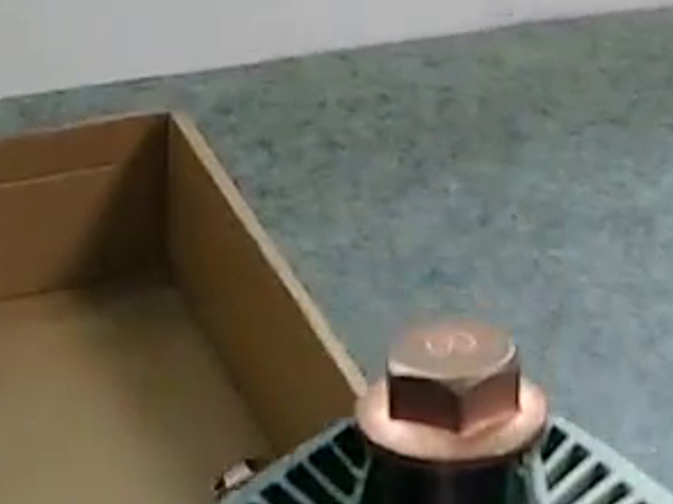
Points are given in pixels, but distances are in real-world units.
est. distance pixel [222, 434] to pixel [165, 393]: 1.0 inches
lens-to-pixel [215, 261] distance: 13.2 inches
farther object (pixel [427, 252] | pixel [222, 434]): Pixel [427, 252]
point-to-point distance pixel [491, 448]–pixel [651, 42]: 20.6 inches
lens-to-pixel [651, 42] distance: 22.9 inches
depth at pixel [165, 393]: 13.4 inches
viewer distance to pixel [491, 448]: 4.3 inches
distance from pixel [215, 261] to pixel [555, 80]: 10.5 inches
